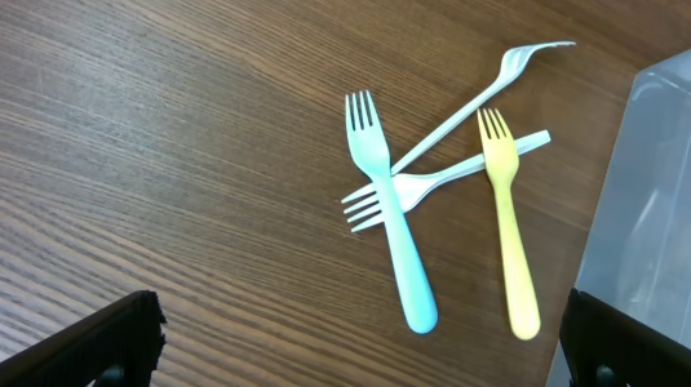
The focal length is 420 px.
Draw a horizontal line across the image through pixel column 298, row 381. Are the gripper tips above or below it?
above
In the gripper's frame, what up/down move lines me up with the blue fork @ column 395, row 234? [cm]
8.4 centimeters down
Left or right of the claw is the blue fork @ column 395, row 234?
right
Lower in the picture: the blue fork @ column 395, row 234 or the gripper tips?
the gripper tips
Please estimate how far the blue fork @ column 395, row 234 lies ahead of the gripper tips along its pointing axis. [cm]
14.8 centimeters
